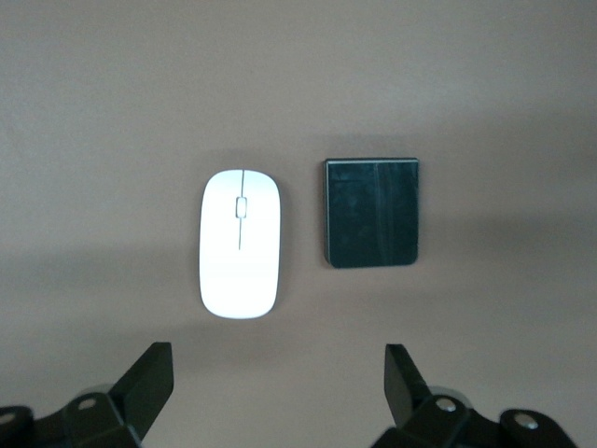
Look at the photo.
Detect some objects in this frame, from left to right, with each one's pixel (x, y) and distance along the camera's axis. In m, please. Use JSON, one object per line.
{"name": "white computer mouse", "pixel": [240, 234], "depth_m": 0.257}
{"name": "black square box", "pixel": [371, 204], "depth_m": 0.274}

